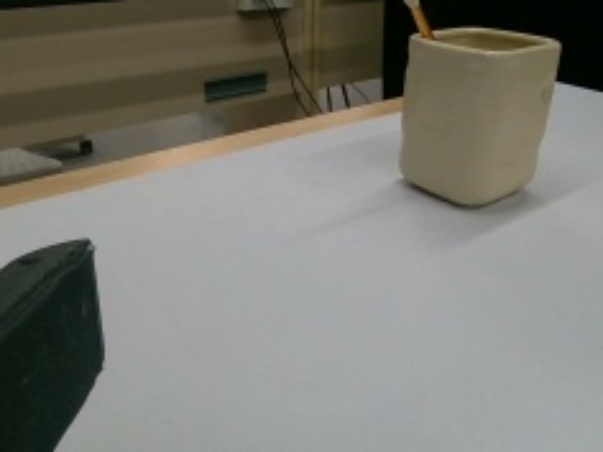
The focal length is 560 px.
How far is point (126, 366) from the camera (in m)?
0.25
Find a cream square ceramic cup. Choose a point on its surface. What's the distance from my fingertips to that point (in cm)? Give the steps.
Where the fingertips would meet: pixel (344, 264), depth ≈ 11.4 cm
Cream square ceramic cup: pixel (481, 70), depth ≈ 33.7 cm
Ahead = object depth − fingertip depth = 33.7 − 11.4 = 22.3 cm
Right of the fingertips ≈ 10.3 cm
Down from the fingertips ≈ -10.4 cm
Straight-line distance = √(ahead² + right² + down²) = √(22.3² + 10.3² + (-10.4)²) = 26.7 cm
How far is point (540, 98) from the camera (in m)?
0.37
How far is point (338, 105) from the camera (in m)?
1.93
